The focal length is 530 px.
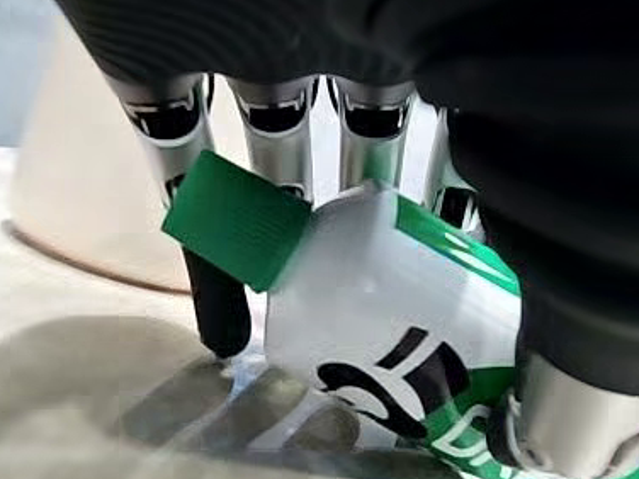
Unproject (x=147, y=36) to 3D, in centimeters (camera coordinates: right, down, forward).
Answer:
(-2.5, -3.0, 8.4)

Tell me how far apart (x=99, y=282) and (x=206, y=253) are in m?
0.105

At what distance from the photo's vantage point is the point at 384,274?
11.2cm

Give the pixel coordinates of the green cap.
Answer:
(237,213)

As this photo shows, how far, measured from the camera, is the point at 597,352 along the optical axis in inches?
2.75

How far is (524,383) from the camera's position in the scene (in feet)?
0.299

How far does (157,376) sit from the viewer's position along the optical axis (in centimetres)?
15.1

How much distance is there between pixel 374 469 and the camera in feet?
0.436

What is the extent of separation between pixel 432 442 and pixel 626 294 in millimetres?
71

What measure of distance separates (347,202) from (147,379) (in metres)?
0.077

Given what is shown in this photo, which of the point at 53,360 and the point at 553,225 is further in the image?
the point at 53,360

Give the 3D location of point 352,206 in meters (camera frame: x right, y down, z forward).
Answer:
(0.008, -0.007, 0.120)

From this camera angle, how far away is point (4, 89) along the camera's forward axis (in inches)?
16.74

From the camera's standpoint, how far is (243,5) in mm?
72

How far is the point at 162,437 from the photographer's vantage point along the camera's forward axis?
0.399ft

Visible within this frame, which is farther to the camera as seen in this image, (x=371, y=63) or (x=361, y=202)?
(x=361, y=202)

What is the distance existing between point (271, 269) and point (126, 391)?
0.054 metres
